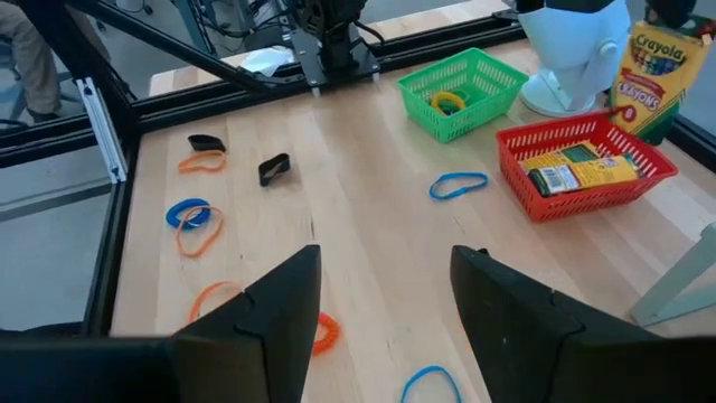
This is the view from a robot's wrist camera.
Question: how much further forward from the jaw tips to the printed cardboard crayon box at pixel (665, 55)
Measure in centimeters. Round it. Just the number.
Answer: 26

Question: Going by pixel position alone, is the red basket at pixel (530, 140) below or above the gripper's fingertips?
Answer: Above.

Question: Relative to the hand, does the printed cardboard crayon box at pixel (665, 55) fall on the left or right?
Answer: right

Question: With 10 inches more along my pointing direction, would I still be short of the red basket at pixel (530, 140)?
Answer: Yes.

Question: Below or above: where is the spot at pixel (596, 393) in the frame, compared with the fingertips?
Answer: Below.

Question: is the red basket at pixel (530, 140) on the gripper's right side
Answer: Yes.

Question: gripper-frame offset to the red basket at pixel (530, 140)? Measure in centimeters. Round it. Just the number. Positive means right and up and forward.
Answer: (20, -3, 35)

